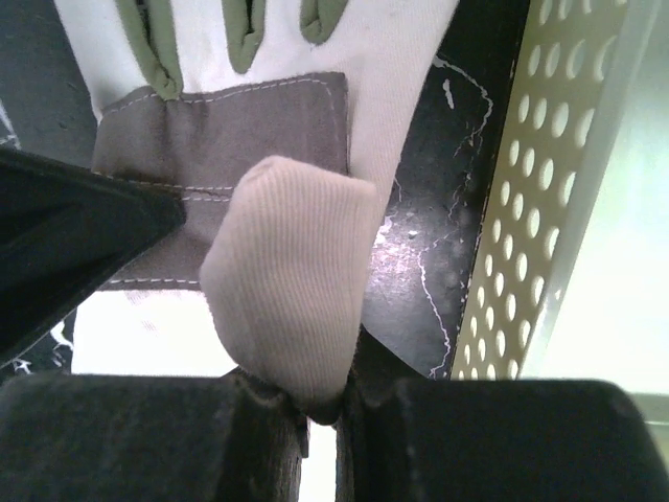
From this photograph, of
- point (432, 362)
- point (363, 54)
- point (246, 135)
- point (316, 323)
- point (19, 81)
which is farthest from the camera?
point (432, 362)

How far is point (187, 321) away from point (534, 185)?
5.08 inches

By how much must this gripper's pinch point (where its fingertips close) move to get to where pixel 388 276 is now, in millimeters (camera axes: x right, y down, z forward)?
(27, -10, 44)

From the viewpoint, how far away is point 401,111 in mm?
110

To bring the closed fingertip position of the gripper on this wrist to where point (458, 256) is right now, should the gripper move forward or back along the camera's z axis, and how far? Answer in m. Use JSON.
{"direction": "forward", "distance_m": 0.038}

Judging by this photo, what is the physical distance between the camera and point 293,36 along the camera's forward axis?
0.401 feet

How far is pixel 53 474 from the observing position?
2.9 cm

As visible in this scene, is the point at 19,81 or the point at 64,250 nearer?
the point at 64,250

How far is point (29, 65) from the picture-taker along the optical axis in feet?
0.532

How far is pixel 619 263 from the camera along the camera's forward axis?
0.182m

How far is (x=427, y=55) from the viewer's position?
0.104m

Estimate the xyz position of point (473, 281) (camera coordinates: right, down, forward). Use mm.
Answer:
(63, 12, 186)

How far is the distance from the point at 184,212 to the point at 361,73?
0.262 ft

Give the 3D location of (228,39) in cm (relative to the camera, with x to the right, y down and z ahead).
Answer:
(-3.4, -6.9, 13.0)

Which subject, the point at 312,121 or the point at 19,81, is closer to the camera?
the point at 312,121

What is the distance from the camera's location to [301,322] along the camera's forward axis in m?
0.071

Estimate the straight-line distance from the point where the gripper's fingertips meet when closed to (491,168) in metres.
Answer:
0.090

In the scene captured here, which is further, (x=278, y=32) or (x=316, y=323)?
(x=278, y=32)

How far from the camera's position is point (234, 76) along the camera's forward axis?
5.30 inches

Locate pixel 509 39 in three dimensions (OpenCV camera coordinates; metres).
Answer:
(0.064, -0.080, 0.150)

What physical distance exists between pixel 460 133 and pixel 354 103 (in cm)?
6.7

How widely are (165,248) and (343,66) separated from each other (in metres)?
0.088

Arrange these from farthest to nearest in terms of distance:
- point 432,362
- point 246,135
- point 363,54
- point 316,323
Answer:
1. point 432,362
2. point 246,135
3. point 363,54
4. point 316,323

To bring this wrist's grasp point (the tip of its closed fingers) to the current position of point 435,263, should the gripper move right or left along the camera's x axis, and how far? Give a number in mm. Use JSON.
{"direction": "right", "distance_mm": 49}

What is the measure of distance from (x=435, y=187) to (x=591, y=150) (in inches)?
2.96

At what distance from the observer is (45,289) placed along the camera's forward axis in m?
0.115

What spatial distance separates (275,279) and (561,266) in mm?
86
